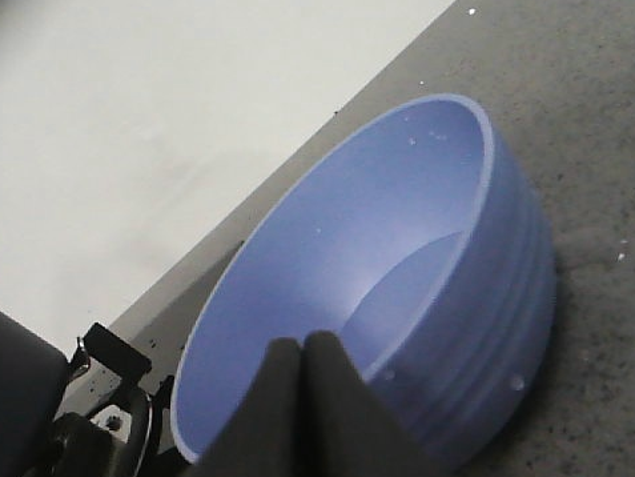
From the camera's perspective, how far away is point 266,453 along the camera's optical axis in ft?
0.254

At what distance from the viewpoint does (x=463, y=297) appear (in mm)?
161

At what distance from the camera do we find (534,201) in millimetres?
196

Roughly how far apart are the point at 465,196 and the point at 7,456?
0.898 ft

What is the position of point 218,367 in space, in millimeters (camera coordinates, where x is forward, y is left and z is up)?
(261, 39, -51)

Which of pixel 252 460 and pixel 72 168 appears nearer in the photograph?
pixel 252 460

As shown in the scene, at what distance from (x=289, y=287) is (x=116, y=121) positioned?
35.8cm

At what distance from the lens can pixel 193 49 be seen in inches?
21.59

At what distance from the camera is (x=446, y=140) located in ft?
0.812

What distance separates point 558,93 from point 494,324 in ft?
0.632

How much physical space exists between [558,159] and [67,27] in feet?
1.418

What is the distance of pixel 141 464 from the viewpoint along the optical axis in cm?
39.2

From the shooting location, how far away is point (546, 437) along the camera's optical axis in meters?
0.202

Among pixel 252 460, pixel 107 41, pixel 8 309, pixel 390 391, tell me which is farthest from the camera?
pixel 8 309

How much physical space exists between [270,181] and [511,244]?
43.2 cm

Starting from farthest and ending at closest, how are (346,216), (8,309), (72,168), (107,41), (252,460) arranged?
(8,309) > (72,168) > (107,41) > (346,216) > (252,460)

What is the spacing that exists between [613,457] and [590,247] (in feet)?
0.266

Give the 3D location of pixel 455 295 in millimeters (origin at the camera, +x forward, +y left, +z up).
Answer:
(159, -33, -14)

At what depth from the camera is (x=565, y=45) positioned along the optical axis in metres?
0.347

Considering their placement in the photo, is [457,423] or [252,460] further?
[457,423]

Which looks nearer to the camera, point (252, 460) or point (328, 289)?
point (252, 460)

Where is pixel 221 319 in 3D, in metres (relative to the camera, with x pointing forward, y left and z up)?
(0.278, 0.041, -0.034)

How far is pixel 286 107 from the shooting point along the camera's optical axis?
0.574 m
